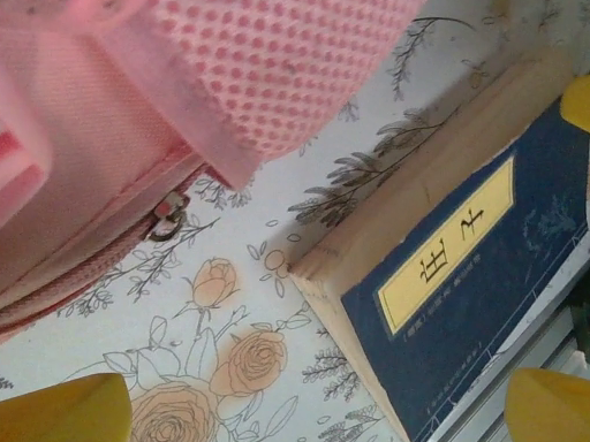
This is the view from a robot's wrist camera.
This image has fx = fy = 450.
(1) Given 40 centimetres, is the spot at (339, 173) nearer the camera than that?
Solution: Yep
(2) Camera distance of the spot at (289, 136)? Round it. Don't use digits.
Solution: Ten centimetres
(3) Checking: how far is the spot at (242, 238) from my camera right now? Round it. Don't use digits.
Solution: Seventeen centimetres
